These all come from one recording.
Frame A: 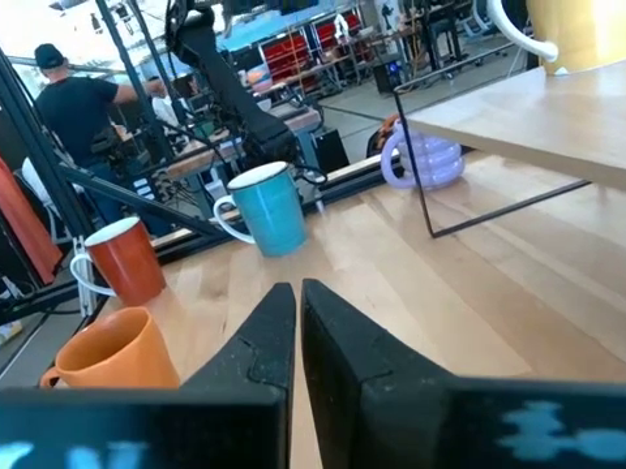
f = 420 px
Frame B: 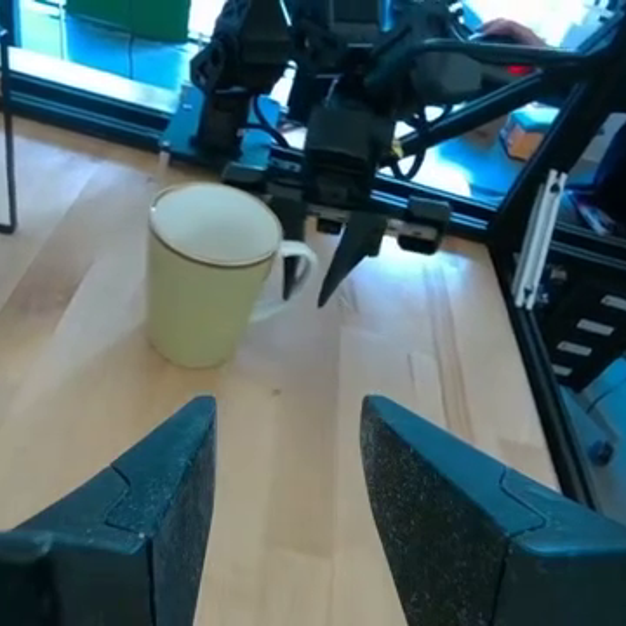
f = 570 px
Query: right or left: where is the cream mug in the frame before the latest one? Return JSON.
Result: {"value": "right"}
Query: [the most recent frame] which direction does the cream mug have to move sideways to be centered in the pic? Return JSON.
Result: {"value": "right"}
